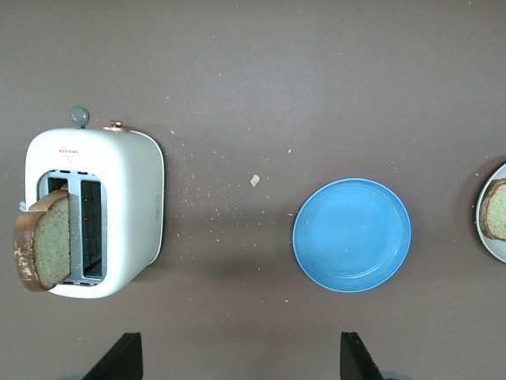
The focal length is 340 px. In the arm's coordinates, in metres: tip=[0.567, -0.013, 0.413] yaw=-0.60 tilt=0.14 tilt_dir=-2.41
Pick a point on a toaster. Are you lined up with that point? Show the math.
Toaster: pixel (110, 165)
Going straight down, the gripper lands at: (265, 194)
Gap right in the picture: about -0.184 m
Gap up in the picture: about 0.067 m
Picture right, in the arm's axes = (cos(yaw), sin(yaw)) = (cos(-0.60), sin(-0.60)) = (0.825, -0.565)
Picture up, in the arm's axes = (-sin(yaw), cos(yaw)) = (0.565, 0.825)
Move = gap right * picture right + gap up * picture up = -0.184 * (0.825, -0.565) + 0.067 * (0.565, 0.825) = (-0.114, 0.159) m
Target = tip + move = (0.567, -0.013) + (-0.114, 0.159) = (0.453, 0.146) m
Length of the move = sqrt((-0.114)^2 + 0.159^2) = 0.196 m
Lined up (within 0.02 m)? 0.196 >= 0.02, so no
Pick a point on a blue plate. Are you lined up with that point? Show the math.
Blue plate: pixel (352, 228)
Going straight down, the gripper lands at: (265, 194)
Gap right in the picture: about 0.148 m
Gap up in the picture: about -0.060 m
Picture right, in the arm's axes = (cos(yaw), sin(yaw)) = (cos(-0.60), sin(-0.60)) = (0.825, -0.565)
Picture up, in the arm's axes = (-sin(yaw), cos(yaw)) = (0.565, 0.825)
Move = gap right * picture right + gap up * picture up = 0.148 * (0.825, -0.565) + (-0.060) * (0.565, 0.825) = (0.088, -0.133) m
Target = tip + move = (0.567, -0.013) + (0.088, -0.133) = (0.655, -0.146) m
Length of the move = sqrt(0.088^2 + (-0.133)^2) = 0.159 m
Lined up (within 0.02 m)? 0.159 >= 0.02, so no
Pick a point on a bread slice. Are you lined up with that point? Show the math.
Bread slice: pixel (41, 236)
Going straight down, the gripper lands at: (265, 194)
Gap right in the picture: about -0.243 m
Gap up in the picture: about -0.005 m
Picture right, in the arm's axes = (cos(yaw), sin(yaw)) = (cos(-0.60), sin(-0.60)) = (0.825, -0.565)
Picture up, in the arm's axes = (-sin(yaw), cos(yaw)) = (0.565, 0.825)
Move = gap right * picture right + gap up * picture up = -0.243 * (0.825, -0.565) + (-0.005) * (0.565, 0.825) = (-0.203, 0.133) m
Target = tip + move = (0.567, -0.013) + (-0.203, 0.133) = (0.364, 0.120) m
Length of the move = sqrt((-0.203)^2 + 0.133^2) = 0.243 m
Lined up (within 0.02 m)? 0.243 >= 0.02, so no
